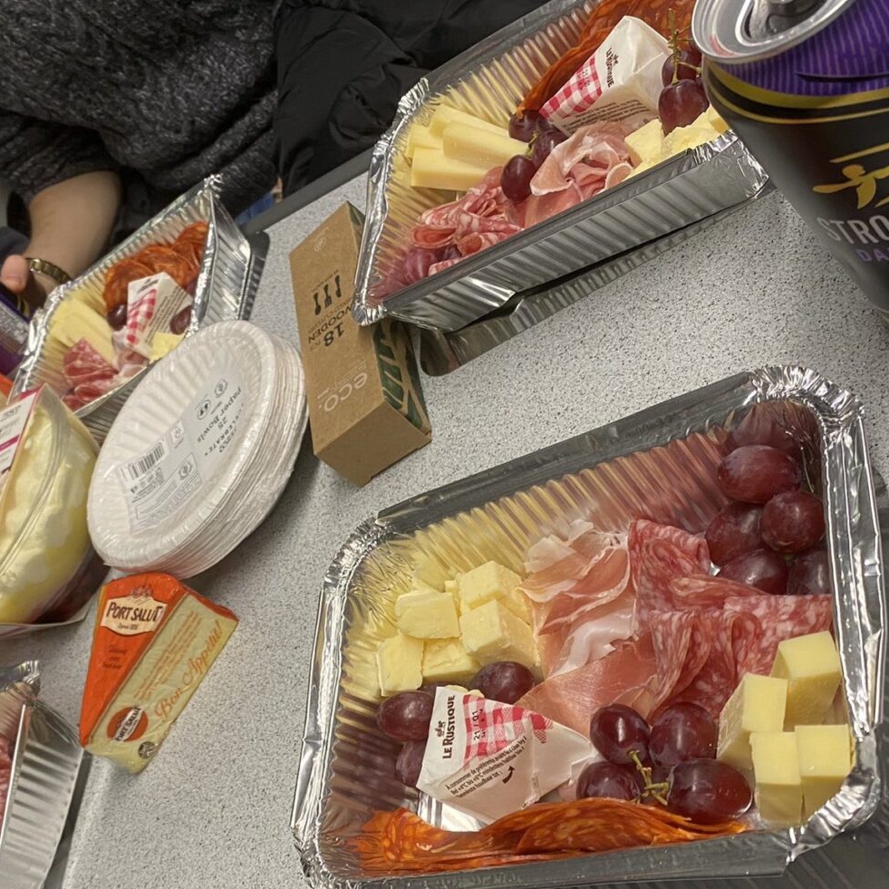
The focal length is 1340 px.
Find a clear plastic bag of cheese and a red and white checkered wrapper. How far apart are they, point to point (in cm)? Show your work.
Clear plastic bag of cheese: at (9, 530), depth ~ 65.1 cm
Red and white checkered wrapper: at (495, 755), depth ~ 43.8 cm
Difference in the image plane ~ 21.9 cm
Depth difference = 65.1 - 43.8 = 21.3 cm
Distance = sqrt(difference in the image plane**2 + depth difference**2) = sqrt(21.9**2 + 21.3**2) = 30.5 cm
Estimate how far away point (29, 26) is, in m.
0.86
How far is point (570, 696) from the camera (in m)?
0.45
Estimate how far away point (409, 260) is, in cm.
57.7
